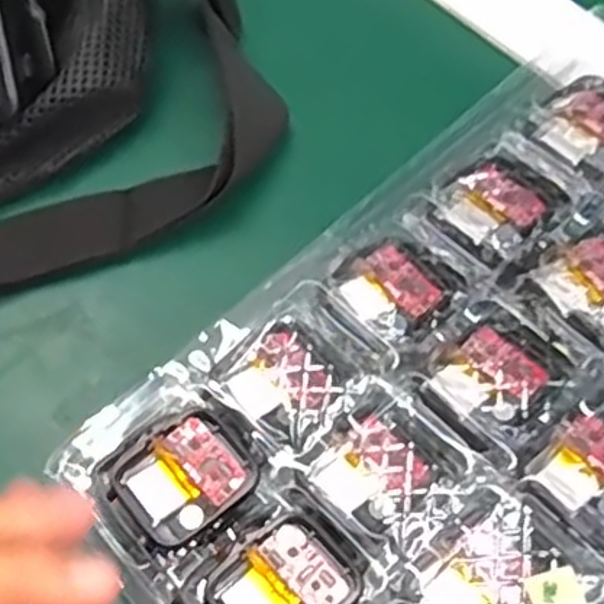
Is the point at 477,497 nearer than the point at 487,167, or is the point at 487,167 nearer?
the point at 477,497

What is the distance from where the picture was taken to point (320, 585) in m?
0.25

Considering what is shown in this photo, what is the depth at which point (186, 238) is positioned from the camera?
34.9cm

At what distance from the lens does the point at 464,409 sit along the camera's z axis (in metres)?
0.29

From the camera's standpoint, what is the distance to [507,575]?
25.2cm

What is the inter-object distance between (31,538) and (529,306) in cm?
19.5

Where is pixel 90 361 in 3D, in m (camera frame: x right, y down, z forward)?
(-0.086, 0.025, 0.323)

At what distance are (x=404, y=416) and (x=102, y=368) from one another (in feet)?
0.41

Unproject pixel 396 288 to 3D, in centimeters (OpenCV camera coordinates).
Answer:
(3.5, -0.3, 32.0)

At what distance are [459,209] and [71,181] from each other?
0.542ft

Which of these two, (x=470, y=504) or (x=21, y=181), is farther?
(x=21, y=181)

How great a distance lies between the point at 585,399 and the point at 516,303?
0.137ft

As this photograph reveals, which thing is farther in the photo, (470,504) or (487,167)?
(487,167)

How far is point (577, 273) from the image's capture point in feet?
1.03

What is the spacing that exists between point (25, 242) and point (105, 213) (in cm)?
3.6

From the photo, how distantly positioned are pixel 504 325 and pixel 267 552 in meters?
0.12

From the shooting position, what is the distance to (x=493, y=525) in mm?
260

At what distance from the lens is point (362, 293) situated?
0.32m

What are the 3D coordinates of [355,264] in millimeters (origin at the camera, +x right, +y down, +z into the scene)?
(19, -12, 319)

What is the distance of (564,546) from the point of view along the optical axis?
0.26 metres

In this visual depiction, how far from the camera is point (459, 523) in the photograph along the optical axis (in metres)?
0.26
